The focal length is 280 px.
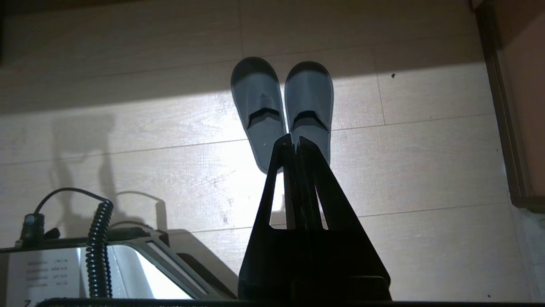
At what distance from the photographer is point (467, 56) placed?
62.5cm

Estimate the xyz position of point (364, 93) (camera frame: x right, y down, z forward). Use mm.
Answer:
(208, -138, 628)

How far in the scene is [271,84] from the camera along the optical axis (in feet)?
1.960

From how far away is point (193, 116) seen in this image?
25.27 inches

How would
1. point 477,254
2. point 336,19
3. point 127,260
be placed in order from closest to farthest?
point 127,260, point 477,254, point 336,19

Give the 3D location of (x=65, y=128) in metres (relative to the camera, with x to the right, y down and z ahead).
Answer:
(-0.498, -0.060, 0.654)

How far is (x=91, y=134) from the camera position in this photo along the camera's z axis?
649 mm

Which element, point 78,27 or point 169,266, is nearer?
point 169,266

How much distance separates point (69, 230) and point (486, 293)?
906 mm

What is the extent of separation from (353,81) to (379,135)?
138 mm

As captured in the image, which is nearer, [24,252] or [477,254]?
[24,252]

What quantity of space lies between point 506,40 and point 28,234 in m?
0.941

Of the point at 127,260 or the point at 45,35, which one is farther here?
the point at 45,35

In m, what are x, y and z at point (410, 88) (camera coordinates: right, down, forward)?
(0.312, -0.148, 0.623)

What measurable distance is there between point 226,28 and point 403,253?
25.59 inches

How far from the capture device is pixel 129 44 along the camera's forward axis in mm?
674

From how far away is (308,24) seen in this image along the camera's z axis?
65.7 centimetres

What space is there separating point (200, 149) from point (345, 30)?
44.2 centimetres

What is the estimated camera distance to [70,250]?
36.8cm

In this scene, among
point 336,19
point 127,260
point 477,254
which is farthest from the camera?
point 336,19

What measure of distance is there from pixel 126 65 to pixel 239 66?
11.10 inches

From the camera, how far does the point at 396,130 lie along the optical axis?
613 mm

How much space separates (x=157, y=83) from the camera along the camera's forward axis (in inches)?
25.87
